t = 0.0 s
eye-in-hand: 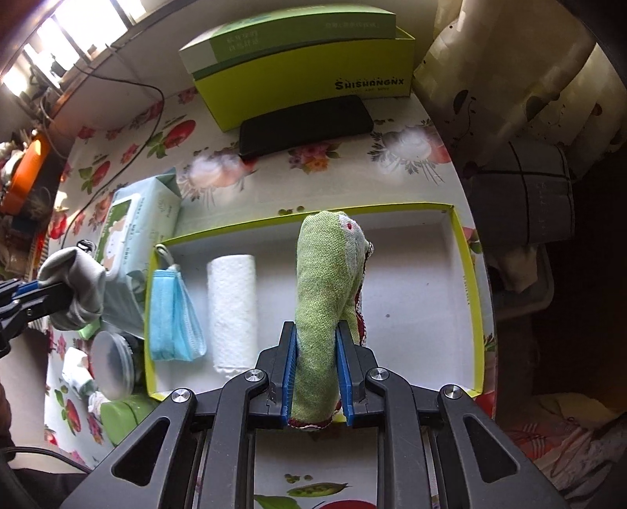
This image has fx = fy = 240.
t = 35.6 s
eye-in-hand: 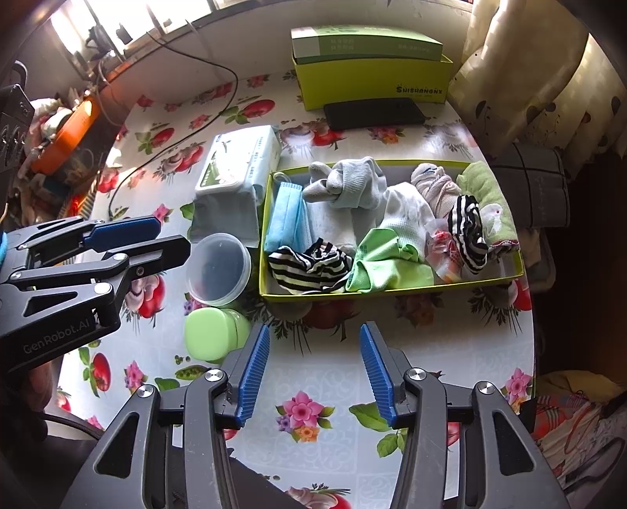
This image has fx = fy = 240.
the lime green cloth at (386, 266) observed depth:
8.3 inches
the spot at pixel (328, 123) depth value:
13.1 inches
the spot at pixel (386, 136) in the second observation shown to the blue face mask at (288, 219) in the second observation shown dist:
8.5 inches
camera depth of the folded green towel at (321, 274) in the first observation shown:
4.3 inches
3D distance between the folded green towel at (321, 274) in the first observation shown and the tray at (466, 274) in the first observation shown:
5.0 inches
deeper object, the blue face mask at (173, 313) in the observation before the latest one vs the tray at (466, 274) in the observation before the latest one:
the blue face mask
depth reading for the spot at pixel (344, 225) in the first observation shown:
4.6 inches
